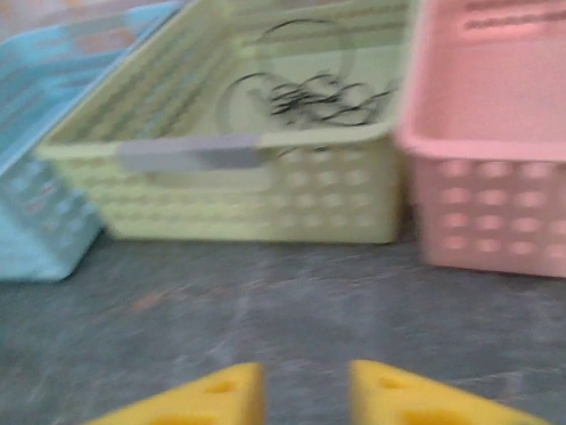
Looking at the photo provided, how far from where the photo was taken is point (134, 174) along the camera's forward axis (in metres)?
0.252

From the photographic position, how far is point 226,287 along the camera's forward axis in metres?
0.256

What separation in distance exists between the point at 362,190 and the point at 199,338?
114mm

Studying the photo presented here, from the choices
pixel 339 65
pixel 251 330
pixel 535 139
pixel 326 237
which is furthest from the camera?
pixel 339 65

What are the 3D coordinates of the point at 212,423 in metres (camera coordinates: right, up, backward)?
(-0.011, -0.032, -0.069)

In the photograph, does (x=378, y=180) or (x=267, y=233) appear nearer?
(x=378, y=180)

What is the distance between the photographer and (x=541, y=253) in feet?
0.637

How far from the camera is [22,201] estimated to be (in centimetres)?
25.6

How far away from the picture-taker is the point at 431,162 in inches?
6.90

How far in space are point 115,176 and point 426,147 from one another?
175 millimetres

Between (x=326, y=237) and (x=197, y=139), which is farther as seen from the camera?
(x=326, y=237)

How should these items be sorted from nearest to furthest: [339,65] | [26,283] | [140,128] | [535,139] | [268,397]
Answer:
1. [268,397]
2. [535,139]
3. [26,283]
4. [140,128]
5. [339,65]

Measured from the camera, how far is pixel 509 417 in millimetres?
65

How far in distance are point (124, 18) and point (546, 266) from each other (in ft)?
1.428

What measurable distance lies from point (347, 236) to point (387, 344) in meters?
0.067

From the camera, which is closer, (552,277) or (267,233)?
(552,277)

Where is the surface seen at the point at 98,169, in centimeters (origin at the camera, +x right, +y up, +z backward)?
(-10.4, 2.4, -25.6)

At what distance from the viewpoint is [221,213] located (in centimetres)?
26.1

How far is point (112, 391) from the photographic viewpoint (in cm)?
22.4

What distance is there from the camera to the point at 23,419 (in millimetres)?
225

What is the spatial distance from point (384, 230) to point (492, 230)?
2.35 inches

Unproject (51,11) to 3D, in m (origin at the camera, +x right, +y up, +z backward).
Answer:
(-0.310, 0.269, -0.608)

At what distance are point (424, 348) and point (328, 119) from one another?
21.2cm
